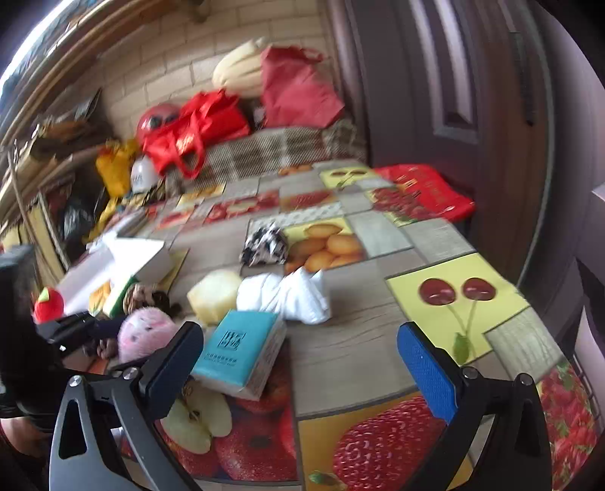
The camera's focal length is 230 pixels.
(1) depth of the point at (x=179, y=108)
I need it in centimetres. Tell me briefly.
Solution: Roughly 75.9 cm.
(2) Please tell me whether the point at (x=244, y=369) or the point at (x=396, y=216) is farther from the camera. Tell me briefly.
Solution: The point at (x=396, y=216), by depth.
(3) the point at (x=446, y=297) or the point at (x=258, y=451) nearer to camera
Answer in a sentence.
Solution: The point at (x=258, y=451) is in front.
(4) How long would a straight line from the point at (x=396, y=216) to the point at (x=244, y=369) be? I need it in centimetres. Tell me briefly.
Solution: Somewhere around 28.9 cm.
